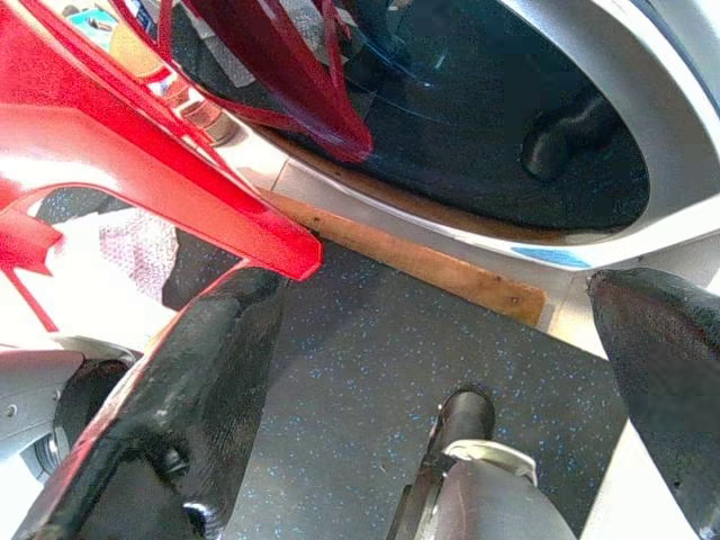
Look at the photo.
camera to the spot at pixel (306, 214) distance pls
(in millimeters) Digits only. 735
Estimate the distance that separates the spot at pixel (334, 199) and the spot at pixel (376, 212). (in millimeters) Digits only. 84
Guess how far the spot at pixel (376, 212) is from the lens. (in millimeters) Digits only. 816
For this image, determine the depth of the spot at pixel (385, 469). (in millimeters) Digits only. 598
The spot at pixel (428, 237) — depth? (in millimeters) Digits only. 773
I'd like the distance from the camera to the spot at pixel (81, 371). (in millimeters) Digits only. 301
